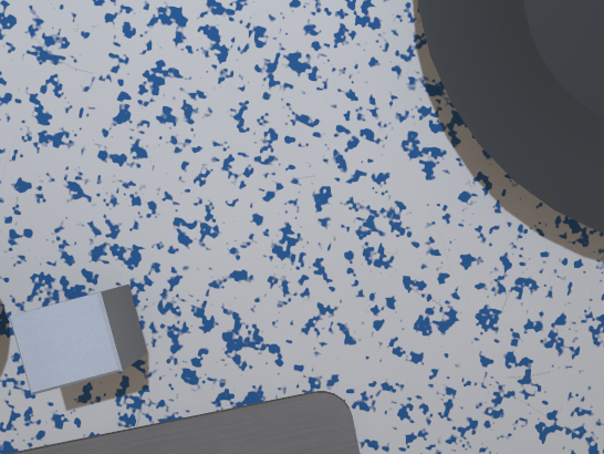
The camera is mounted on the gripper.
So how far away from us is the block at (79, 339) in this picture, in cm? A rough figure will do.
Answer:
13 cm
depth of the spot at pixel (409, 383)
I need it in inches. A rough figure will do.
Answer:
6 in
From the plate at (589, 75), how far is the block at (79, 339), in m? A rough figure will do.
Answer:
0.17 m
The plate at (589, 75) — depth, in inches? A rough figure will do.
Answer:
6 in
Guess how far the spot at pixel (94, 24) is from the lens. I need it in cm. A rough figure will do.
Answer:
15 cm
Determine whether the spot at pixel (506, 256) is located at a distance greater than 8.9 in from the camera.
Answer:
no
